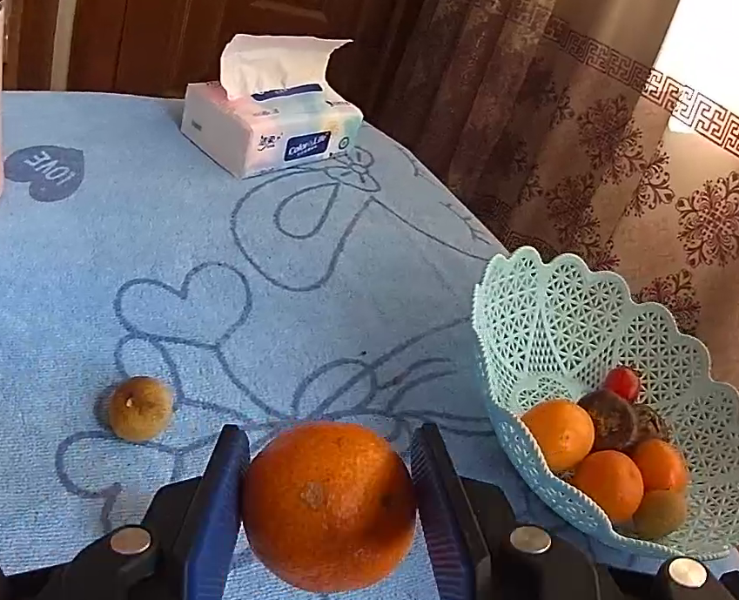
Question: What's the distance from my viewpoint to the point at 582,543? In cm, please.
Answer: Depth: 23.3 cm.

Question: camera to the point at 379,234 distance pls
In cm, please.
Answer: About 38.2 cm.

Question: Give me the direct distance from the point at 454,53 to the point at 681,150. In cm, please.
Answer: roughly 48.0 cm

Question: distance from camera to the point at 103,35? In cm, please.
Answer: Roughly 104.2 cm from the viewpoint.

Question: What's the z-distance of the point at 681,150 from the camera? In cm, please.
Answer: It's 59.0 cm away.

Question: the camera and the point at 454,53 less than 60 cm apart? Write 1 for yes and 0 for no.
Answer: 0

